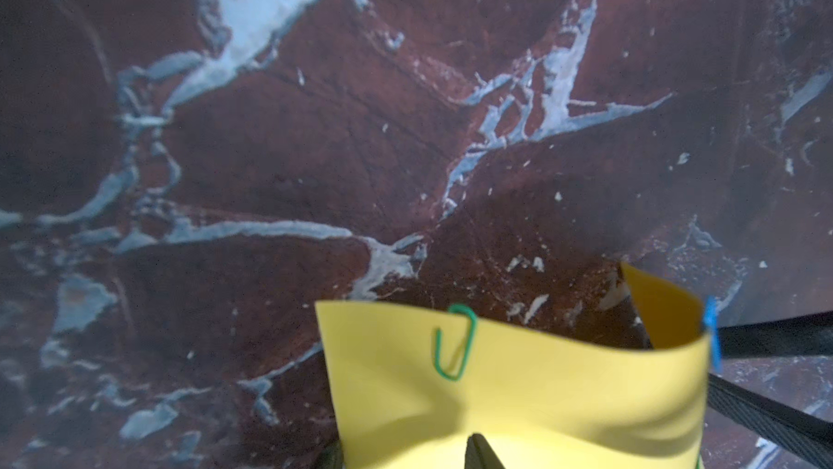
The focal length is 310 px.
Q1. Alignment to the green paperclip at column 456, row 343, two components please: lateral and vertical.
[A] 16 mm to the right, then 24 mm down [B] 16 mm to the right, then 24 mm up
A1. [B]

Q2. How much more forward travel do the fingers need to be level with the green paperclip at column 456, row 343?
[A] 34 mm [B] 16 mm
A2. [B]

